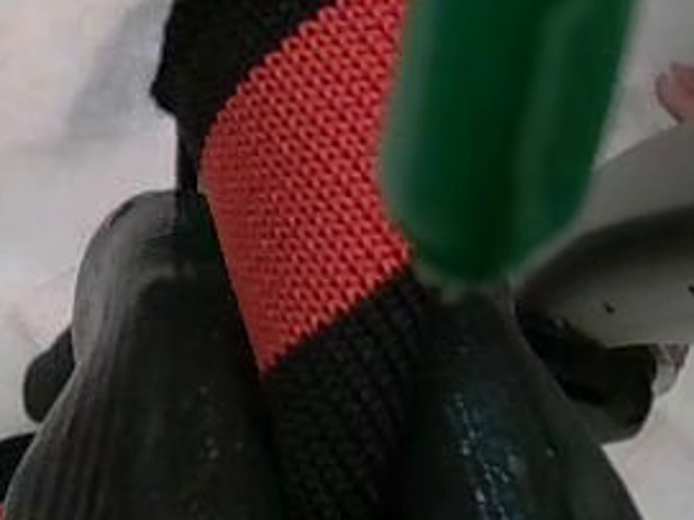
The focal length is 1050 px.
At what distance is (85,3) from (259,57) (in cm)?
87.0

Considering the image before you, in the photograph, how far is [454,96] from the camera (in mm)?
70

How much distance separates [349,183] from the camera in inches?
2.54

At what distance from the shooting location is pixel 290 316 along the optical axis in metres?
0.063

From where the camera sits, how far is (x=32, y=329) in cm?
77.9

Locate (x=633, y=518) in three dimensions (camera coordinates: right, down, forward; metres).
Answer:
(0.016, 0.015, 0.063)

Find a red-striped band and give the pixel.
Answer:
[316,126]

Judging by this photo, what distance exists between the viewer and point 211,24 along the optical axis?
0.065 metres

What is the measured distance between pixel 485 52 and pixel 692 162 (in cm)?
33.5

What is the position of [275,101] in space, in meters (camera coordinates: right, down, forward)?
(-0.005, -0.010, 0.064)

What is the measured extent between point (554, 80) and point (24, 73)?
83.3 cm

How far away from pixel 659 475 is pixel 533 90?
878 mm

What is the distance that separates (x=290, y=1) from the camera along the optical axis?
0.065 meters

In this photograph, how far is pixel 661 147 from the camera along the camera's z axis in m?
0.403

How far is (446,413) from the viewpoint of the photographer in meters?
0.061
